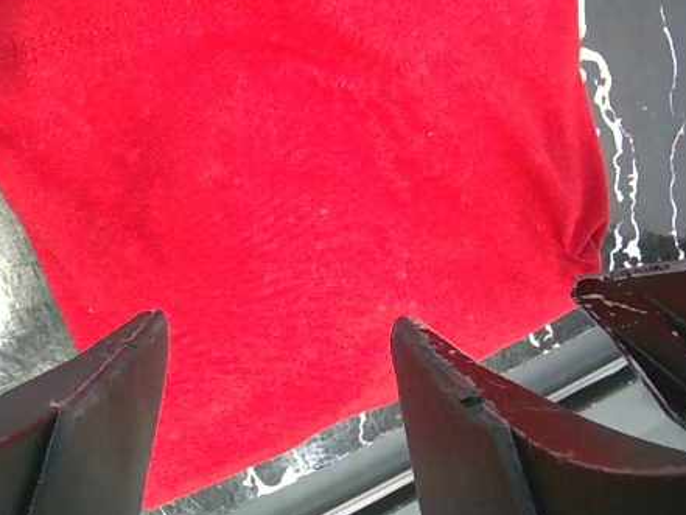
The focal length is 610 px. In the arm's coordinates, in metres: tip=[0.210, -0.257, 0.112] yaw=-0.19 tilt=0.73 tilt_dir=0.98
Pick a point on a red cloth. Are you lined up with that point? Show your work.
Red cloth: pixel (274, 112)
Spot straight below the gripper: (209, 262)
Gap right in the picture ≈ 0.023 m
Gap up in the picture ≈ 0.054 m
Picture right, in the arm's axes = (cos(yaw), sin(yaw)) = (cos(-0.19), sin(-0.19)) = (0.982, -0.189)
Picture up, in the arm's axes = (-sin(yaw), cos(yaw)) = (0.189, 0.982)
Move = gap right × picture right + gap up × picture up = 0.023 × (0.982, -0.189) + 0.054 × (0.189, 0.982) = (0.033, 0.049) m
Goal = tip + move = (0.210, -0.257) + (0.033, 0.049) = (0.243, -0.208) m
Length of the move = √(0.033² + 0.049²) = 0.059 m
Lined up (within 0.02 m)? 0.059 ≥ 0.02, so no
